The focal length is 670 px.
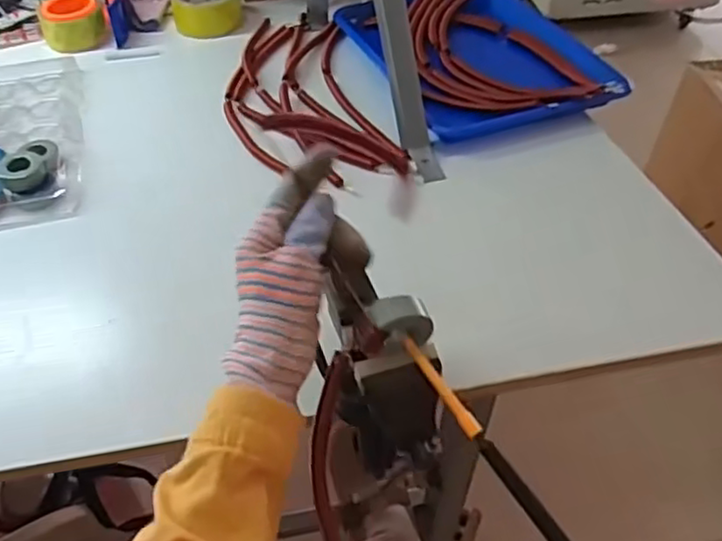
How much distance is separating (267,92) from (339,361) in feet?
1.497

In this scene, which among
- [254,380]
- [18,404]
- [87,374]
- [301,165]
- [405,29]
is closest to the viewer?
[254,380]

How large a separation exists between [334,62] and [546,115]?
27.3 centimetres

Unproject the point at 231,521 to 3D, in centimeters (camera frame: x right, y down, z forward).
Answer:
(-6.8, 13.0, 35.1)

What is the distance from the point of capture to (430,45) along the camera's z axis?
85.1 cm

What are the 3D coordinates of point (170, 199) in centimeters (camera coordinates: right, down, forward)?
(-27.8, -10.4, 94.2)

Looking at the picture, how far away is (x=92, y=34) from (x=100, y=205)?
0.772 ft

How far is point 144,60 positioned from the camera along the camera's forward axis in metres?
0.869

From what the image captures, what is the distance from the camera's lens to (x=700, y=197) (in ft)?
5.107

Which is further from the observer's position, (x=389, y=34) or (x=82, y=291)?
(x=82, y=291)

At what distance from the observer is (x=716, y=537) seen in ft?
4.383

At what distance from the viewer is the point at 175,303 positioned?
3.211 ft

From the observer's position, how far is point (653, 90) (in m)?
2.451

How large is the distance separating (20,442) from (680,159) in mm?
1451

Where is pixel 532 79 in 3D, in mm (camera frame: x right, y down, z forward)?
(211, -239, 851)

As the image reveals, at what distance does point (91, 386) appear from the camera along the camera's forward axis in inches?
36.20

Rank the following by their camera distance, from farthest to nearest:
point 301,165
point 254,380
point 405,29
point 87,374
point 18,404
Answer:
1. point 87,374
2. point 18,404
3. point 405,29
4. point 301,165
5. point 254,380

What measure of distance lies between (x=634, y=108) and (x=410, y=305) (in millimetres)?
2339

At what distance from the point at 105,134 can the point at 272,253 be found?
570mm

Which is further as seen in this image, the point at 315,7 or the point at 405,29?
the point at 315,7

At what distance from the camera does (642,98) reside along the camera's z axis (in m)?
2.477

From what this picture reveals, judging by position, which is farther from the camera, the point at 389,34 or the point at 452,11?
the point at 452,11

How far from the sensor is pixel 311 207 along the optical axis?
1.398ft
